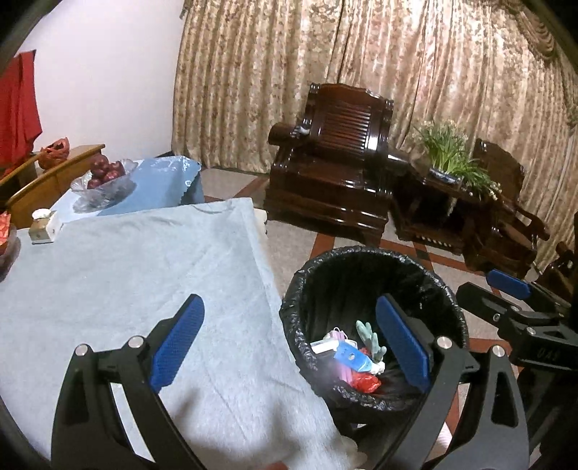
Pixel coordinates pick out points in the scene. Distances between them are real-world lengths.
I'm wondering how far pixel 149,219 is from pixel 330,279.
Answer: ~0.43 m
Compare the depth of pixel 401,139 and pixel 123,329; which is closer to the camera?
Answer: Pixel 123,329
Find the depth of pixel 374,93.
Answer: ~1.45 m
What's the z-distance of pixel 149,219 from the camera?
Answer: ~0.46 m
How far does pixel 329,232 sit from pixel 374,93?
Answer: ~1.23 m
Camera-to-pixel 329,232 range?
Answer: ~1.46 m
What's the distance between pixel 246,105 and pixel 401,139?
Answer: ~1.48 m
Report the depth value at pixel 330,279.
Answer: ~0.43 m
